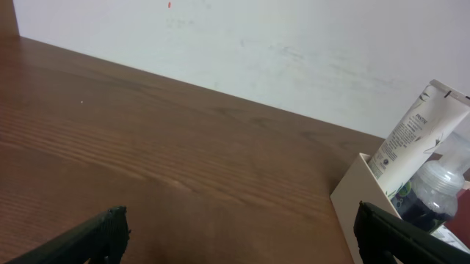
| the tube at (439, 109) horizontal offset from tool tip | 0.23 meters to the right |
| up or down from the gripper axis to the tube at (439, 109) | down |
